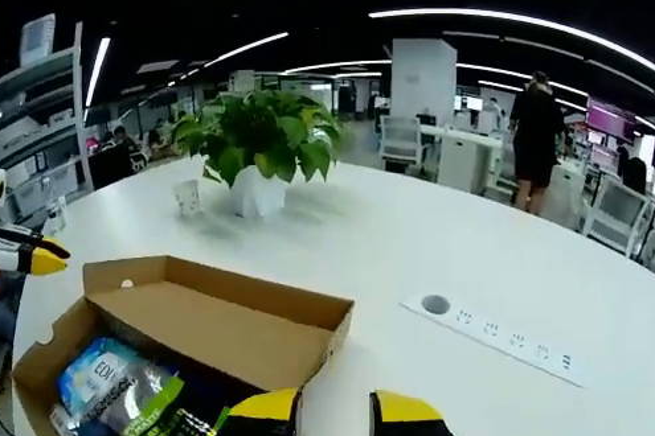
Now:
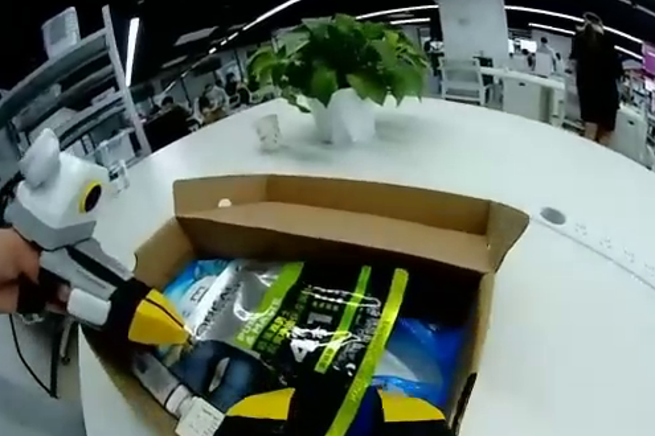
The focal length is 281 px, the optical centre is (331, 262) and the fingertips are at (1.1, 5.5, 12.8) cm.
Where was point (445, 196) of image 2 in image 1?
[314, 294]
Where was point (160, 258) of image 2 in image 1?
[72, 332]
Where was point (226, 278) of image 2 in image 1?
[123, 362]
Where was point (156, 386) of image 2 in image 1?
out of view
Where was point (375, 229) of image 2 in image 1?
[244, 330]
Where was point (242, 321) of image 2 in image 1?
[129, 418]
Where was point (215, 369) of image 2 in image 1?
out of view
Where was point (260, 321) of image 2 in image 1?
[141, 425]
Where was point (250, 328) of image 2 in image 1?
[134, 427]
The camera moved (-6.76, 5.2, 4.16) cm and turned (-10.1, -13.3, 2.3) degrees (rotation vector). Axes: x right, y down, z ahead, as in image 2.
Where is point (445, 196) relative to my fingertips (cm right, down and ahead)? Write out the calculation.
In image 1: (314, 294)
Lens distortion: too large to triangulate
Depth ≈ 27.2 cm
Right of the camera ≈ 11.9 cm
Down from the camera ≈ -6.9 cm
From the fingertips = (right, down, depth) − fingertips = (11.9, -6.9, 27.2) − (1.1, 5.5, 12.8) = (10.8, -12.4, 14.4) cm
Between the fingers? no
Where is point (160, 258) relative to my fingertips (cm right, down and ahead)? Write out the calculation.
In image 1: (72, 332)
Lens distortion: too large to triangulate
Depth ≈ 24.9 cm
Right of the camera ≈ -17.5 cm
Down from the camera ≈ -0.4 cm
From the fingertips = (right, down, depth) − fingertips = (-17.5, -0.4, 24.9) − (1.1, 5.5, 12.8) = (-18.6, -5.9, 12.1) cm
Between the fingers? no
